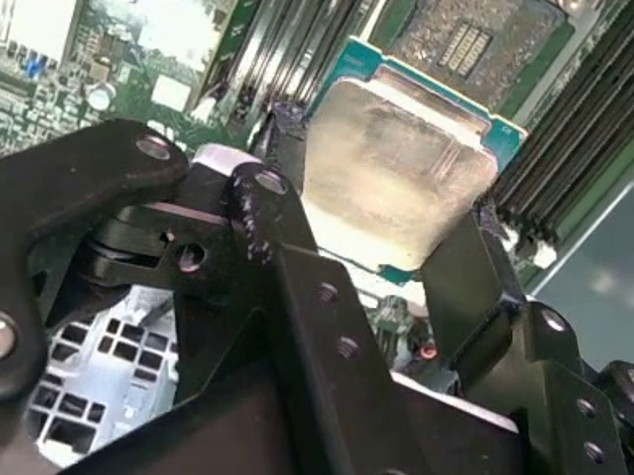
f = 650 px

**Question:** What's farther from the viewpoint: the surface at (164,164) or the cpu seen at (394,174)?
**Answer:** cpu seen at (394,174)

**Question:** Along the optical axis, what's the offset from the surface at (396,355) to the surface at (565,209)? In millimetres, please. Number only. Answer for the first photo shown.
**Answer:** -78

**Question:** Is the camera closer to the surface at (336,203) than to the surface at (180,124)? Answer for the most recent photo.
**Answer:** Yes.

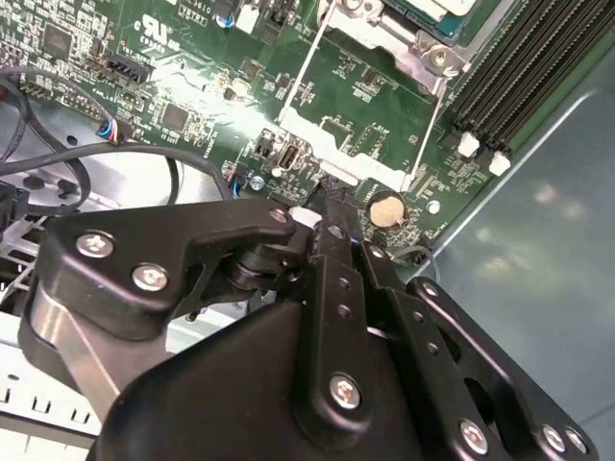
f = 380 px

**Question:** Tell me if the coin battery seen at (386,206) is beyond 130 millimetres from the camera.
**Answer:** Yes.

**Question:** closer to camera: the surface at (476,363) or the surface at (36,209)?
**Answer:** surface at (476,363)

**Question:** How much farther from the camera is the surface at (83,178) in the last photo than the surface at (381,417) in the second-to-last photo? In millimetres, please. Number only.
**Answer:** 124

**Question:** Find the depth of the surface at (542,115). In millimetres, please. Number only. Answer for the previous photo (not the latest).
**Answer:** 256

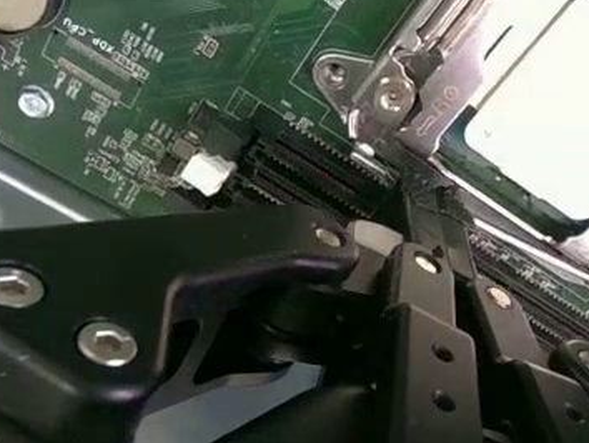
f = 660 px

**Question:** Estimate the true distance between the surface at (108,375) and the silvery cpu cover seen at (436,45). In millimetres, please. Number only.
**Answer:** 94

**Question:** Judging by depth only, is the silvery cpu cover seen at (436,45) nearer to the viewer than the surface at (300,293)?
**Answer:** No.

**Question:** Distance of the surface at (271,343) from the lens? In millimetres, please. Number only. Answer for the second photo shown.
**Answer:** 74

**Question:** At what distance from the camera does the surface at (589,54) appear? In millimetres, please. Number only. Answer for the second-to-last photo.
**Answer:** 172

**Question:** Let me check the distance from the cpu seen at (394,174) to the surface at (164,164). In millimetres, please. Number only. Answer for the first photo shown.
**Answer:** 57

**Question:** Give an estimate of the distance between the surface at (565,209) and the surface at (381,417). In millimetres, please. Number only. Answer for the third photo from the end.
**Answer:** 235

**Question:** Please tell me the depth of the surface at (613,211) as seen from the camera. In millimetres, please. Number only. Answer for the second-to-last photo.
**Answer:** 142

